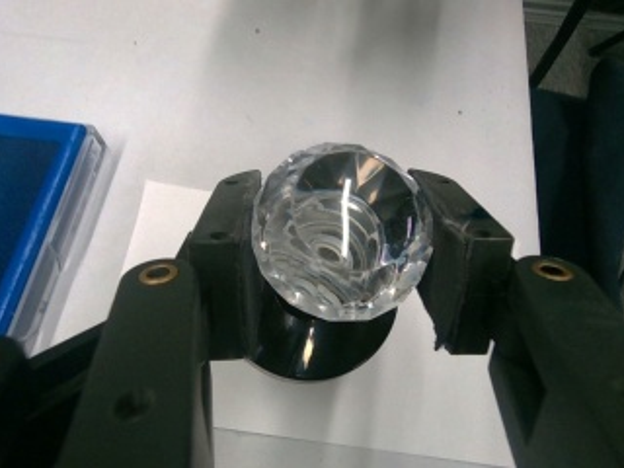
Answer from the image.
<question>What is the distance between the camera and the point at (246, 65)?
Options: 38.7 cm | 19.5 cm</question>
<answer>19.5 cm</answer>
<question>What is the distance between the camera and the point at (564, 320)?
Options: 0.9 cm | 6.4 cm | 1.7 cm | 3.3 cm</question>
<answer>6.4 cm</answer>
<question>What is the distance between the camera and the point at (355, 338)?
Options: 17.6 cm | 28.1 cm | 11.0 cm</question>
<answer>11.0 cm</answer>
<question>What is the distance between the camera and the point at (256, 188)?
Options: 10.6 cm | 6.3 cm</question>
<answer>10.6 cm</answer>
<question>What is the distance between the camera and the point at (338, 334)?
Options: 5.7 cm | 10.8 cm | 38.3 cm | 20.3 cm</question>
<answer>10.8 cm</answer>
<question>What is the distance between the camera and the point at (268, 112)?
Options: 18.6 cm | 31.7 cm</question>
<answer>18.6 cm</answer>
